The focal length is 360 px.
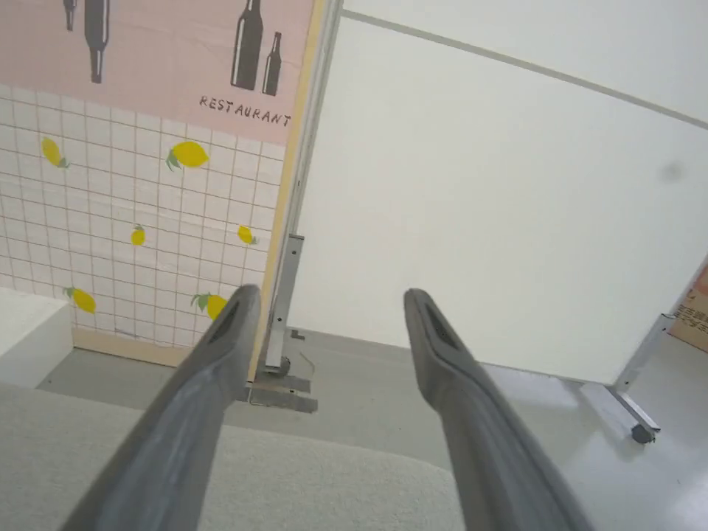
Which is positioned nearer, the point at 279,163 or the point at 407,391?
the point at 279,163

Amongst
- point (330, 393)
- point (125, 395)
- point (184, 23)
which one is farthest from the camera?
point (330, 393)

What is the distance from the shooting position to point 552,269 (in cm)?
106.8

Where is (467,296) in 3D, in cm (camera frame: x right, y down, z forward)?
(32.9, 9.2, 109.3)

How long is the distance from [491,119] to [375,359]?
2.488ft

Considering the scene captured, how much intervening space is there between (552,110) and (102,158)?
1.010 meters

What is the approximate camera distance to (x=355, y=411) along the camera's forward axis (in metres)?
0.966

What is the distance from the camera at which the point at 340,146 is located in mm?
895

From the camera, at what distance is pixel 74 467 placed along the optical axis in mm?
307

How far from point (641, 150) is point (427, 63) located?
0.581m

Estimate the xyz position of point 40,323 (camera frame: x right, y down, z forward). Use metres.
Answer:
(-0.702, 0.131, 0.736)

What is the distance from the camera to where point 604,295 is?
111.1cm

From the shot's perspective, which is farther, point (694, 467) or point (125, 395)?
point (694, 467)

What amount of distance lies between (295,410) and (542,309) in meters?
0.772

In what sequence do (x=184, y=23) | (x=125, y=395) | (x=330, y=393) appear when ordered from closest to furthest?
(x=184, y=23) < (x=125, y=395) < (x=330, y=393)

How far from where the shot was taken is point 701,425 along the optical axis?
1300 mm

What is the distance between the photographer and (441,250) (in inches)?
40.34

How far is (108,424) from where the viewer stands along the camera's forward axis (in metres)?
0.360

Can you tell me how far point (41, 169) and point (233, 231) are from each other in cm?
42.4

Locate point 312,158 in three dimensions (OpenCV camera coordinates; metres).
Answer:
(-0.105, -0.269, 0.903)

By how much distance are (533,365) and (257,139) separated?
1.082m

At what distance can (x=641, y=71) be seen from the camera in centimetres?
86.0

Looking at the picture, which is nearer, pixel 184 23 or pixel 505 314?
pixel 184 23
